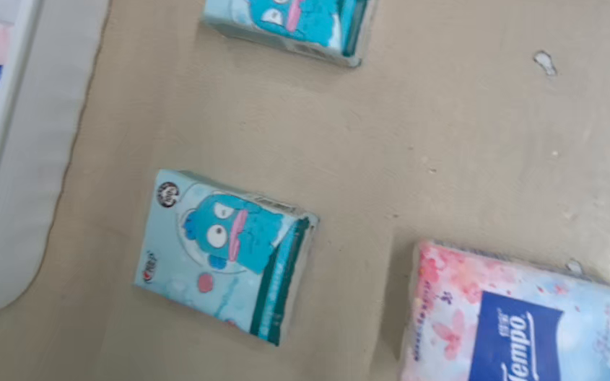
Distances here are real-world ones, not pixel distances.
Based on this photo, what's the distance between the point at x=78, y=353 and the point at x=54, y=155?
9.5 cm
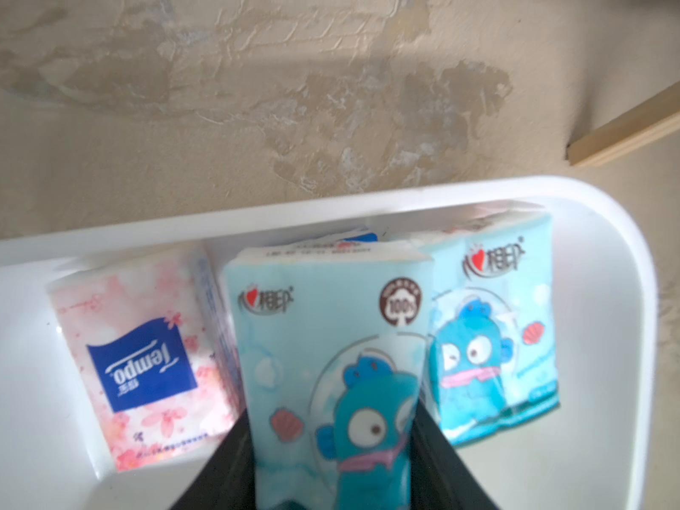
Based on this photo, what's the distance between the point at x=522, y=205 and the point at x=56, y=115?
17.9 cm
